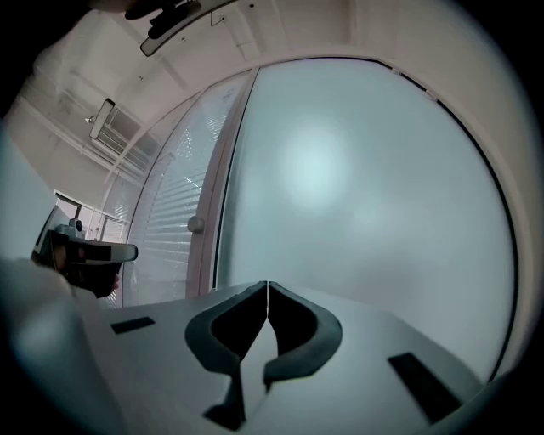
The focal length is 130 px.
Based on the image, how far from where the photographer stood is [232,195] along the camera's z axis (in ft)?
0.877

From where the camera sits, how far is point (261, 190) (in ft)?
0.850

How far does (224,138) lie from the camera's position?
30.4cm

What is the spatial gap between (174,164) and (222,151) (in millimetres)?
228

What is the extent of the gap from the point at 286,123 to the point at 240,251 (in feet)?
1.147

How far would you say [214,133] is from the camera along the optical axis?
352 mm

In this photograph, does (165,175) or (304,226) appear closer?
(304,226)

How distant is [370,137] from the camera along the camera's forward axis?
9.40 inches

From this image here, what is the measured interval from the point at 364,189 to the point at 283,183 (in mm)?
158

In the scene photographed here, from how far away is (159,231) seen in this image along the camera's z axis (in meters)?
0.286

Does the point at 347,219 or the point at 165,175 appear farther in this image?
the point at 165,175

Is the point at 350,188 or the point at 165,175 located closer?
the point at 350,188

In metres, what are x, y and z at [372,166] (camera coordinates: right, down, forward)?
(0.213, -0.109, 0.217)

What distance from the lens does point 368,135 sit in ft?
0.791

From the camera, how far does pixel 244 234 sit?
9.34 inches

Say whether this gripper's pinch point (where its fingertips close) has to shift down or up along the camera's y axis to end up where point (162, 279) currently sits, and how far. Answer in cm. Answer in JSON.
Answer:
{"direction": "down", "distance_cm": 9.7}

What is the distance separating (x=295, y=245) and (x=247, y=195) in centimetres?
13.7

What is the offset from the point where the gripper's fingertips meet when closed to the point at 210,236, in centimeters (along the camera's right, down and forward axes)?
(-10.0, -2.0, 10.6)

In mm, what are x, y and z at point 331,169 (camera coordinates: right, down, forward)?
(123, -98, 236)

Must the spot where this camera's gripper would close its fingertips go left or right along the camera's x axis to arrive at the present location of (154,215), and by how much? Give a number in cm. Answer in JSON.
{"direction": "left", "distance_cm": 35.0}

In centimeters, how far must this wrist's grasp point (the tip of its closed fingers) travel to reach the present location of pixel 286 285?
10.8

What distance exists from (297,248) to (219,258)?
0.149 m

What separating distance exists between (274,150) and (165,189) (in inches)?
13.77

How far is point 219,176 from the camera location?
0.258 metres

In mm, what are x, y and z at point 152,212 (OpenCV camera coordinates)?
(-373, -16, 319)
